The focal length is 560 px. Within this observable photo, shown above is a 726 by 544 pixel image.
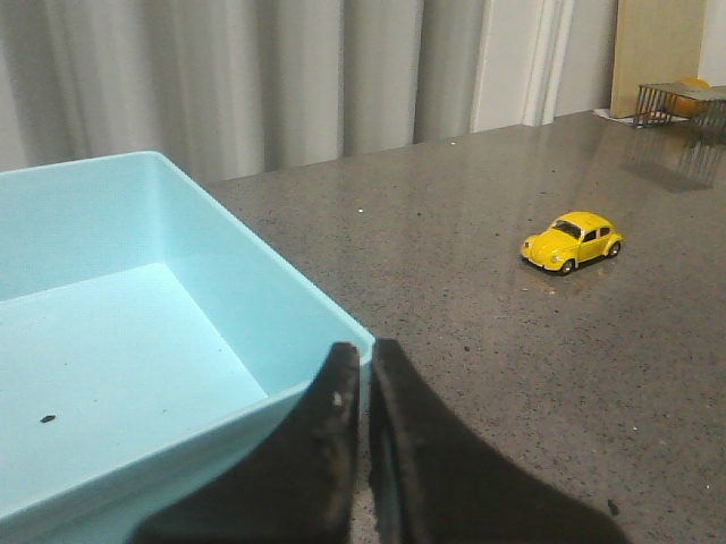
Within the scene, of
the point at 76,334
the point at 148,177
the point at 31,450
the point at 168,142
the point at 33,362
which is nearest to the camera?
the point at 31,450

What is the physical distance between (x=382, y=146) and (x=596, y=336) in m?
0.492

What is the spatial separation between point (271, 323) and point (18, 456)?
15.1 centimetres

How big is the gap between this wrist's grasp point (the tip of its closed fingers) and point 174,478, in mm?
116

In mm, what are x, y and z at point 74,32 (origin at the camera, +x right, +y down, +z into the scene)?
(-299, -225, 584)

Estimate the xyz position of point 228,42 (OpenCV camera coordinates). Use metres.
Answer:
(-0.155, -0.237, 0.645)

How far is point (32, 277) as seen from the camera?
1.407ft

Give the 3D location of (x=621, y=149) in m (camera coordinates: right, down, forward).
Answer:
(0.395, -0.154, 0.865)

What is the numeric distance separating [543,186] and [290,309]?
507mm

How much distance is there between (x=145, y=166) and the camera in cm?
44.1

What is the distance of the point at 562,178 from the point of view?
0.739m

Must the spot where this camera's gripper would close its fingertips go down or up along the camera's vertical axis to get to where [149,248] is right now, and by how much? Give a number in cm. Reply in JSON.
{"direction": "up", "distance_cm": 3.3}

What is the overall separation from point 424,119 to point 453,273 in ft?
1.399

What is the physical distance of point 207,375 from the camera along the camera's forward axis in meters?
0.361

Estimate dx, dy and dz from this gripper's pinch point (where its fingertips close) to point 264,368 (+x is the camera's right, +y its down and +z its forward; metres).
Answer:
(-0.060, 0.040, 0.224)

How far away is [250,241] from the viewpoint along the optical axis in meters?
0.323

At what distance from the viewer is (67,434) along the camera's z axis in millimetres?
317

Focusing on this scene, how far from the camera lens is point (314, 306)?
276 mm

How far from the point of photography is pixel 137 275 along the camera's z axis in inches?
18.16

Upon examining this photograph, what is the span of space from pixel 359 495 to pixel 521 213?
1.378 ft

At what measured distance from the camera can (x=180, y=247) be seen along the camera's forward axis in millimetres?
431

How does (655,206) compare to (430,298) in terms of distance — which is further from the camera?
(655,206)

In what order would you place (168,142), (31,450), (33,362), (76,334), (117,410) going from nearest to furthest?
(31,450)
(117,410)
(33,362)
(76,334)
(168,142)

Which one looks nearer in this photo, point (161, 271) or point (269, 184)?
point (161, 271)

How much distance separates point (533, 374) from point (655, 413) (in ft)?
0.250

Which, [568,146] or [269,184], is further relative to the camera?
[568,146]

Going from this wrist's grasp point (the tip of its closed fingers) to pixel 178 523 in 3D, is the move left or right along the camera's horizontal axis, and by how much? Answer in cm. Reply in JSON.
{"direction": "left", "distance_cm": 1.7}
